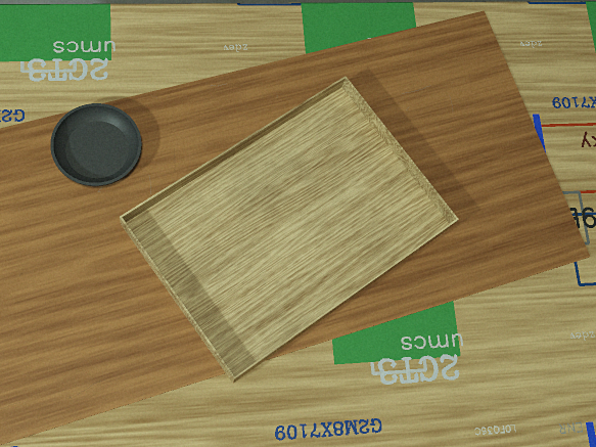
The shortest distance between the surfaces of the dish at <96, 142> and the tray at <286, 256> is 28 millimetres.
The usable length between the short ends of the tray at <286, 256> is 226 millimetres.
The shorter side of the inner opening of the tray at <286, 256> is 156 millimetres.
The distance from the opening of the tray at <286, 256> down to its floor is 18 millimetres.
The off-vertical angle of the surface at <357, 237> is 90 deg.
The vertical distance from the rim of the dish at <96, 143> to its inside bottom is 12 millimetres.
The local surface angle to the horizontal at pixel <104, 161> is 0 deg.
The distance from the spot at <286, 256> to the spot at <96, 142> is 185 millimetres.
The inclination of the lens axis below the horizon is 71 deg.
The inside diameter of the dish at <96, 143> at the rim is 68 millimetres.
